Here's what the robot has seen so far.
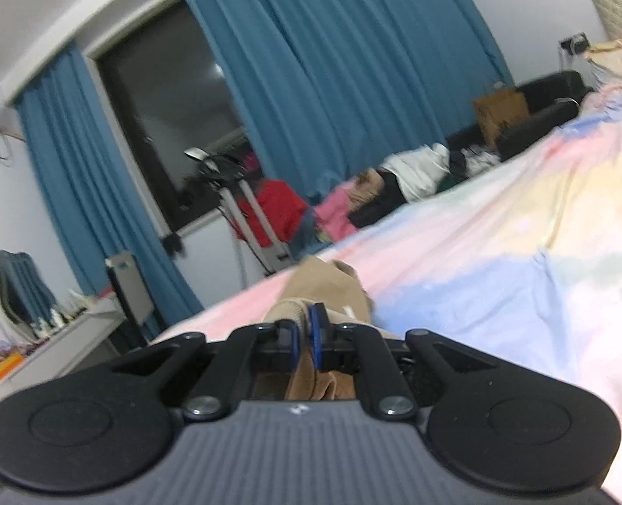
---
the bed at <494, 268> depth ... 0.4 m
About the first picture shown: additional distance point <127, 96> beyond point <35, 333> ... 0.5 m
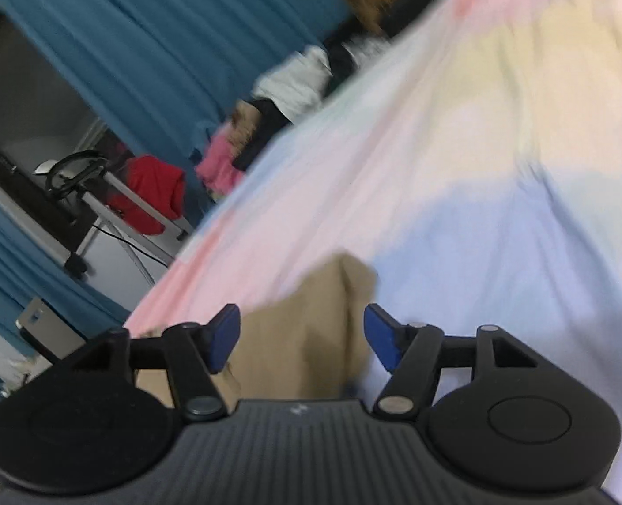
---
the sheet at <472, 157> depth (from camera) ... 0.2 m
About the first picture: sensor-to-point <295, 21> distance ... 1.5 m
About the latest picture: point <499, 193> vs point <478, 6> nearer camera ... point <499, 193>
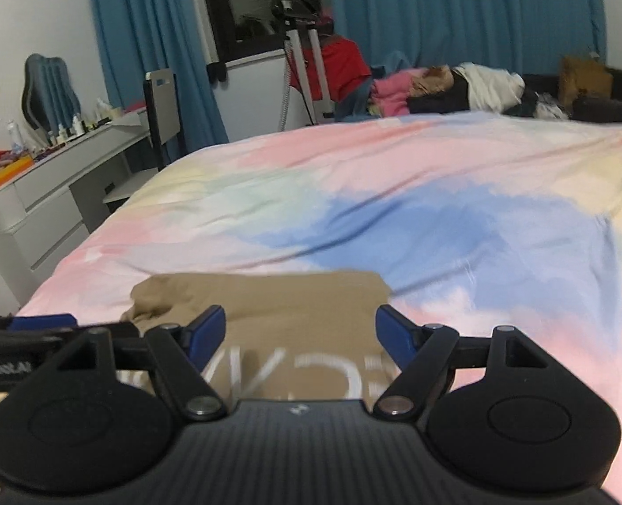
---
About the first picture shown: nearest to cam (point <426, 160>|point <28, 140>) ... point <426, 160>
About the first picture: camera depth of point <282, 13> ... 1.4 m
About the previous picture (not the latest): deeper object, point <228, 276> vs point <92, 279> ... point <92, 279>
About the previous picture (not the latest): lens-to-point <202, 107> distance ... 1.3 m
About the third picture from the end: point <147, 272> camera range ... 1.7 m
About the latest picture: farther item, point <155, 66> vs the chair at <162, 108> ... point <155, 66>
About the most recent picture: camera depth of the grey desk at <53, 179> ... 1.0 m
